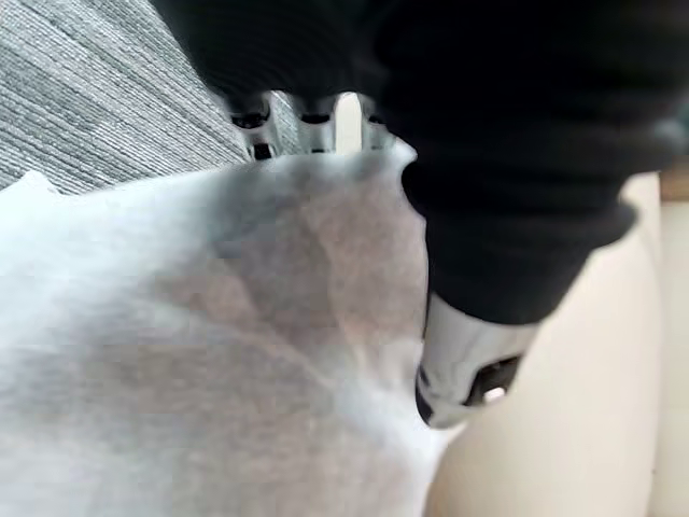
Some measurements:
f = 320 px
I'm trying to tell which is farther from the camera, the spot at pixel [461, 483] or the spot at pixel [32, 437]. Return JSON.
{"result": "spot at pixel [461, 483]"}
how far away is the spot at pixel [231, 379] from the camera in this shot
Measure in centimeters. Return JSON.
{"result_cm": 13.7}
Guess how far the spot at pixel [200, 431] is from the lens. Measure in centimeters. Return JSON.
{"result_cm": 13.2}
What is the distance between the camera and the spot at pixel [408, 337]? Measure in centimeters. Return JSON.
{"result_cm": 12.1}
